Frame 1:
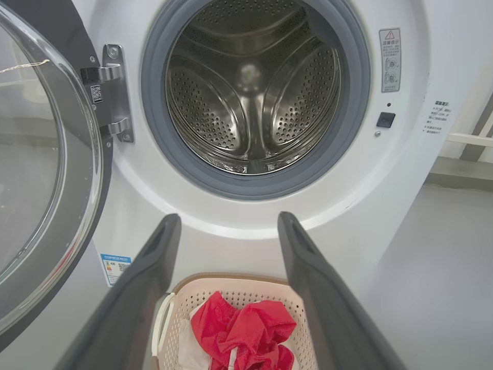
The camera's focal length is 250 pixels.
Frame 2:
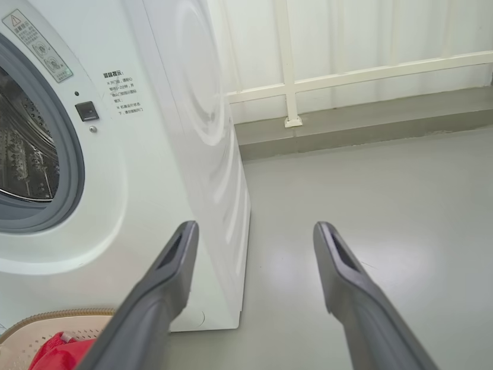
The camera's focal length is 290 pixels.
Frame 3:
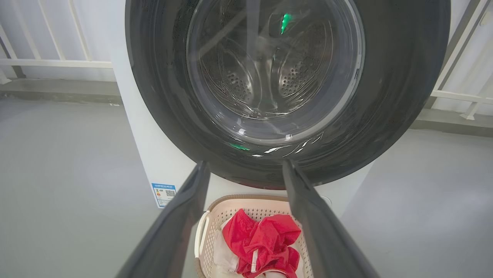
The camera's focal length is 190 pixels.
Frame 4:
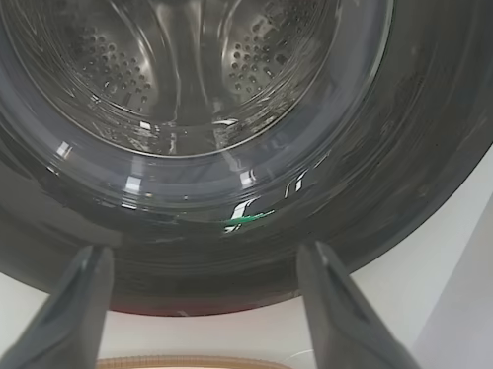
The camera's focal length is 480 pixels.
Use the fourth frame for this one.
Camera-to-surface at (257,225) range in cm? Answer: Somewhere near 44.1 cm.
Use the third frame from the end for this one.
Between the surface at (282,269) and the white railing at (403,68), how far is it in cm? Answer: I get 105.5 cm.
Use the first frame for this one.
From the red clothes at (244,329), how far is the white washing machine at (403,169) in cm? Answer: approx 39.1 cm
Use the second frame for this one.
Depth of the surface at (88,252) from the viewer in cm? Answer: The depth is 51.8 cm.
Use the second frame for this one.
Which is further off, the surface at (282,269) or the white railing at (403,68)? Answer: Looks like the white railing at (403,68).
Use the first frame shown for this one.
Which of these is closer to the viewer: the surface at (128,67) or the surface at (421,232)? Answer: The surface at (128,67) is the nearer one.
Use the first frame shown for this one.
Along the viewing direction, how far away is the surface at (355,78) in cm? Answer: Maybe 39.2 cm.
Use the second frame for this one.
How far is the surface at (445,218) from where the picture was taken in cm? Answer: Maybe 81.1 cm.
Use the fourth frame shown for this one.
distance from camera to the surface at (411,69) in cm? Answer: The camera is 37.7 cm from the surface at (411,69).
